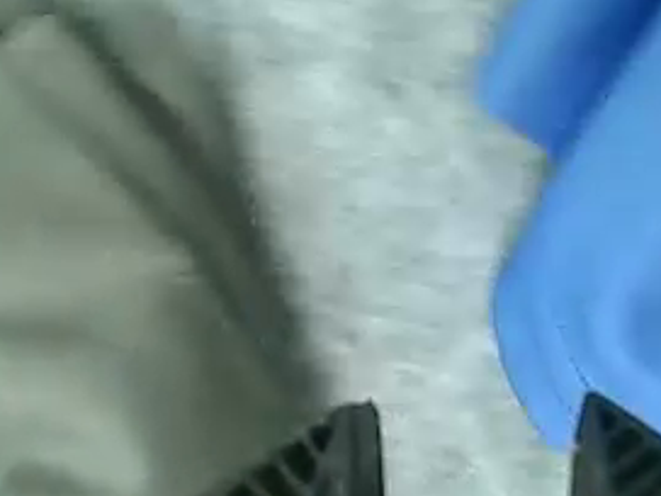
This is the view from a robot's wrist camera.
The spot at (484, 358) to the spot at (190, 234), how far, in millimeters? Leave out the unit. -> 68
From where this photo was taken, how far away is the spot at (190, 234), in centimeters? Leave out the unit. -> 21.4
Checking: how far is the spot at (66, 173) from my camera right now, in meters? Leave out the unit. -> 0.206
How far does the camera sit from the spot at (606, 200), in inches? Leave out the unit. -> 7.8
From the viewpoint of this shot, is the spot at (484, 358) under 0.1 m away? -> no
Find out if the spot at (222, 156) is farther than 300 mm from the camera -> no
